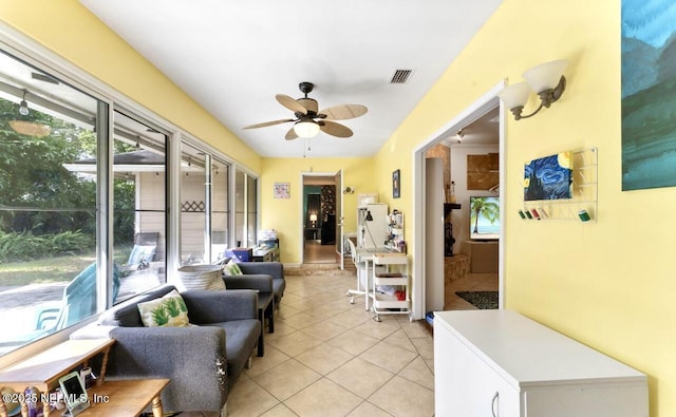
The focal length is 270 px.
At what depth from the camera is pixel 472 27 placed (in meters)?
1.92

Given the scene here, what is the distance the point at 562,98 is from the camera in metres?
1.29

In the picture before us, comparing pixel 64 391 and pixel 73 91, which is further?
pixel 73 91

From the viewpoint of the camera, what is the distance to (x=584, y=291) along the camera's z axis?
119cm

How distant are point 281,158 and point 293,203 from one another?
110 centimetres

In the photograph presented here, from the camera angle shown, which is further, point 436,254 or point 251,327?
point 436,254

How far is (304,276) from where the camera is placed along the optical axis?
5.84 meters

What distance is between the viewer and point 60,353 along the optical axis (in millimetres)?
1400

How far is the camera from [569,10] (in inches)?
49.2

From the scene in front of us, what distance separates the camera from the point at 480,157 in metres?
5.70

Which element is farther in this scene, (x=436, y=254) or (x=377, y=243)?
(x=377, y=243)

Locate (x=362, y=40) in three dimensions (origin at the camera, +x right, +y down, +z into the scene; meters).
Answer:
(0.19, -1.27, 2.05)

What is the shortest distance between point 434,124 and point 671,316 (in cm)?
230

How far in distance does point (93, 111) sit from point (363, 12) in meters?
1.96

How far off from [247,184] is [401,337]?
170 inches

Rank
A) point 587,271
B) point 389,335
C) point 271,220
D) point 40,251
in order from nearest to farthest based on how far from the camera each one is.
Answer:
point 587,271 → point 40,251 → point 389,335 → point 271,220

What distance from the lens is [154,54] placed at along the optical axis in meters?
2.21

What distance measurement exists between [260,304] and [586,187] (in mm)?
2676

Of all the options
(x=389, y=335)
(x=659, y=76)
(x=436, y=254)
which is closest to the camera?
(x=659, y=76)

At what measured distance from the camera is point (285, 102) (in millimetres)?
2338

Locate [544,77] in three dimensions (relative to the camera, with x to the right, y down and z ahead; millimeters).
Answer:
(956, -606, 1260)

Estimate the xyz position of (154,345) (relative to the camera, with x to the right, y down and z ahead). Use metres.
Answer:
(-1.07, 0.80, 1.59)

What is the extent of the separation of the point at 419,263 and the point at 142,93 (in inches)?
132
